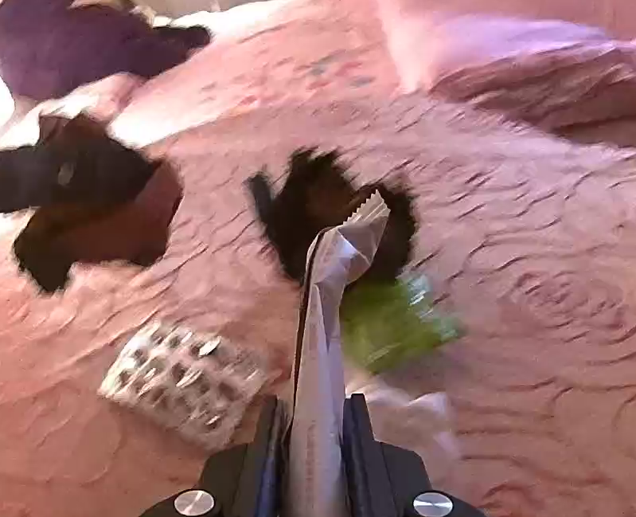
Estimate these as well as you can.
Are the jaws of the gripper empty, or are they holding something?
Holding something

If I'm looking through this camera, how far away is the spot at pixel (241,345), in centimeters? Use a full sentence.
The distance from the camera to the spot at pixel (241,345) is 25.9 cm.

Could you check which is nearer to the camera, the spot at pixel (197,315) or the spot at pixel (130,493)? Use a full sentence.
Of the two, the spot at pixel (197,315) and the spot at pixel (130,493), the one nearest the camera is the spot at pixel (130,493).

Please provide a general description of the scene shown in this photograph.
A black gripper holds a slender white packet above a pink, textured bedspread. Lying on the bedspread are a patterned silver-and-dark sheet, a bright green item and two dark, ragged-edged items. A purple item lies at the upper left, and a pink pillow-like shape is visible at the upper right.

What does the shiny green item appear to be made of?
Thin plastic

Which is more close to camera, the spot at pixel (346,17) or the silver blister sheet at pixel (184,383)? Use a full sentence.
Checking the spot at pixel (346,17) against the silver blister sheet at pixel (184,383), the one with less depth is the silver blister sheet at pixel (184,383).

